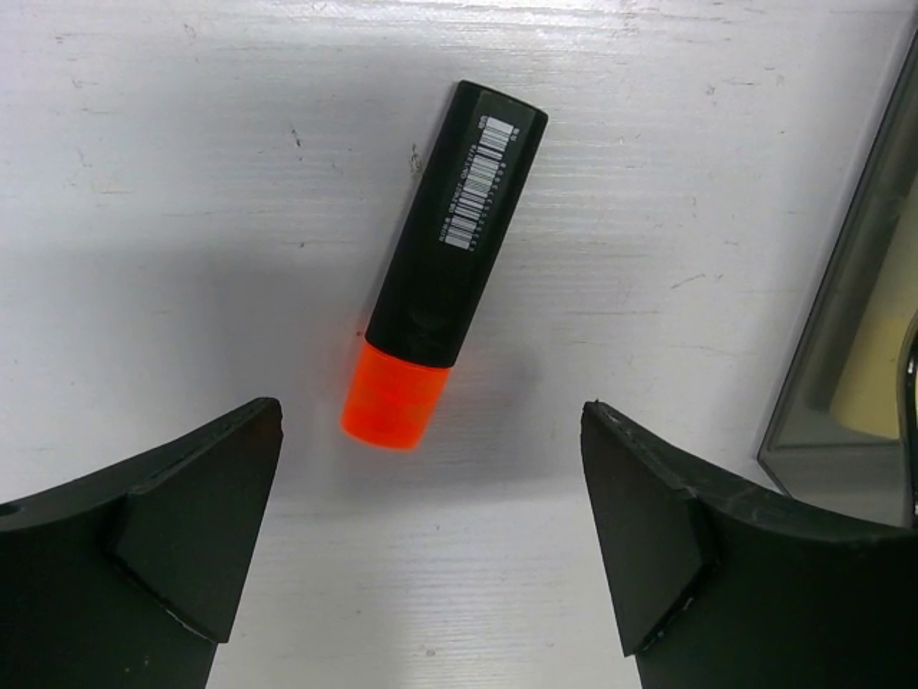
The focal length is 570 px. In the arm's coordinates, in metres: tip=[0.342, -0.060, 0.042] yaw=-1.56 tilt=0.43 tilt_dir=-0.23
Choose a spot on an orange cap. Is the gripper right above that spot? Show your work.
Orange cap: pixel (393, 395)
Where the gripper would land: (424, 383)
Gap right in the picture ≈ -0.008 m
Gap up in the picture ≈ -0.003 m
Picture right, in the arm's axes = (cos(yaw), sin(yaw)) = (cos(-1.56), sin(-1.56)) = (0.011, -1.000)
Picture up, in the arm's axes = (-sin(yaw), cos(yaw)) = (1.000, 0.011)
Move = gap right × picture right + gap up × picture up = -0.008 × (0.011, -1.000) + (-0.003) × (1.000, 0.011) = (-0.003, 0.008) m
New position = tip + move = (0.342, -0.060) + (-0.003, 0.008) = (0.339, -0.052) m
Length of the move = √((-0.003)² + 0.008²) = 0.009 m
Lined up (within 0.02 m)? 0.009 < 0.02, so yes
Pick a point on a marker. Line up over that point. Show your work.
Marker: pixel (479, 164)
Where the gripper would land: (424, 383)
Gap right in the picture ≈ 0.016 m
Gap up in the picture ≈ 0.061 m
Picture right, in the arm's axes = (cos(yaw), sin(yaw)) = (cos(-1.56), sin(-1.56)) = (0.011, -1.000)
Picture up, in the arm's axes = (-sin(yaw), cos(yaw)) = (1.000, 0.011)
Move = gap right × picture right + gap up × picture up = 0.016 × (0.011, -1.000) + 0.061 × (1.000, 0.011) = (0.061, -0.015) m
New position = tip + move = (0.342, -0.060) + (0.061, -0.015) = (0.403, -0.075) m
Length of the move = √(0.061² + (-0.015)²) = 0.063 m
Lined up already (within 0.02 m)? 0.063 ≥ 0.02, so no
